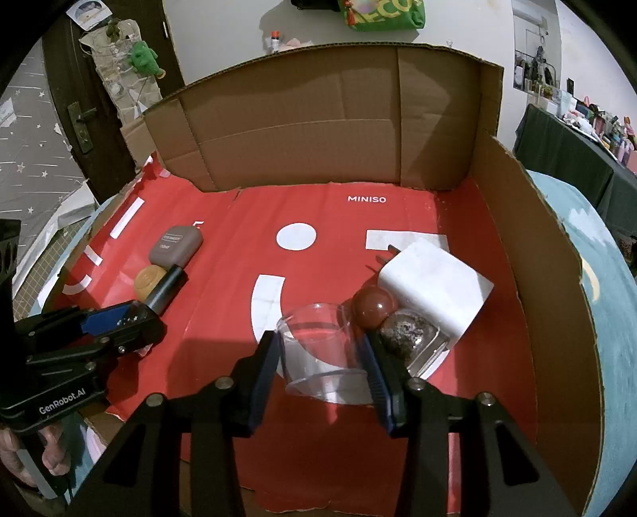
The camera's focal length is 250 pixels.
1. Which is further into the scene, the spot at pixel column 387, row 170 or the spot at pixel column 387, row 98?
The spot at pixel column 387, row 170.
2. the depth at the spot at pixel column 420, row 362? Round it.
10 cm.
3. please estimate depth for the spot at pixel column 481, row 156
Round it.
15 cm.
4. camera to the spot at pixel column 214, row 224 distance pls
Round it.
23 cm.
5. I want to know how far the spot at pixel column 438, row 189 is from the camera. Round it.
21 cm.
